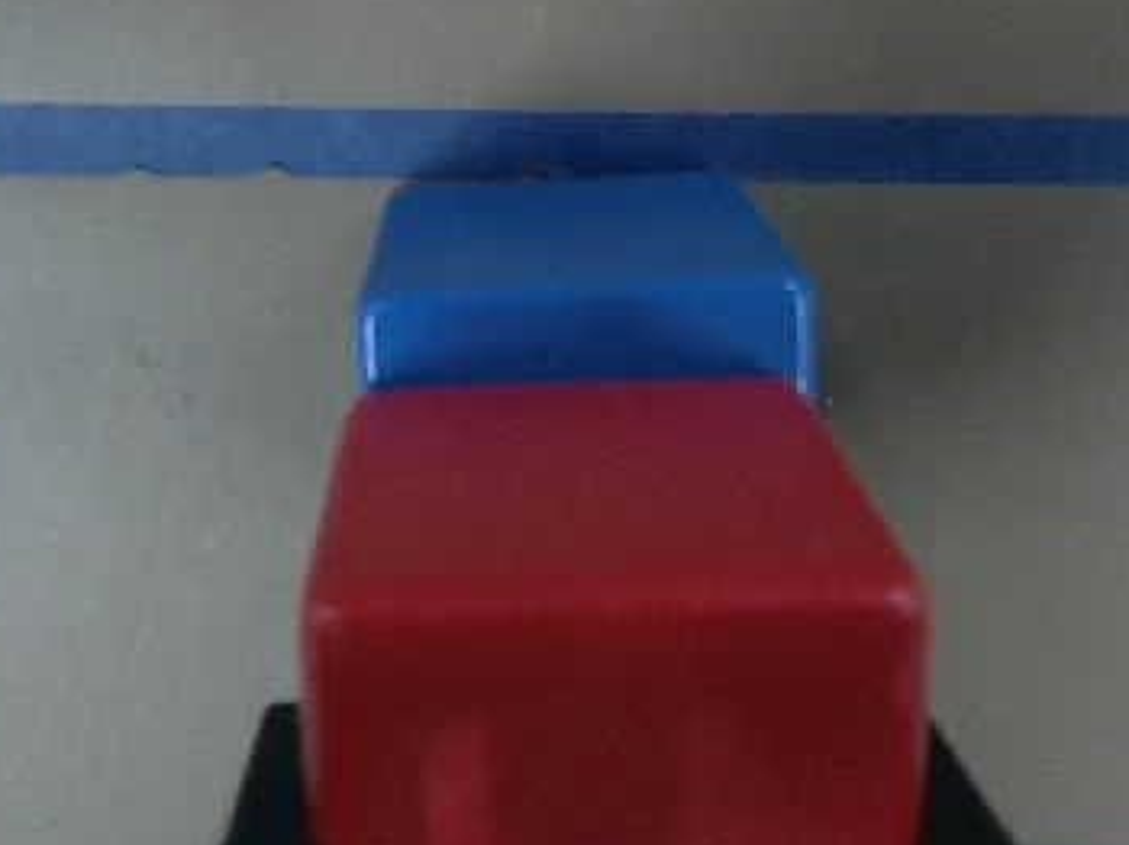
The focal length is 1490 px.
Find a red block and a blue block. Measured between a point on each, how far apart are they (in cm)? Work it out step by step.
Red block: at (617, 624), depth: about 12.2 cm
Blue block: at (653, 272), depth: about 16.4 cm
Gap in the image plane: about 2.8 cm
Depth gap = 16.4 - 12.2 = 4.2 cm
Total distance = sqrt(gap in the image plane^2 + depth gap^2) = sqrt(2.8^2 + 4.2^2) = 5.0 cm
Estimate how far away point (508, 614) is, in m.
0.122
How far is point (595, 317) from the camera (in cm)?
16.1
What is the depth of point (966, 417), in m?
0.217
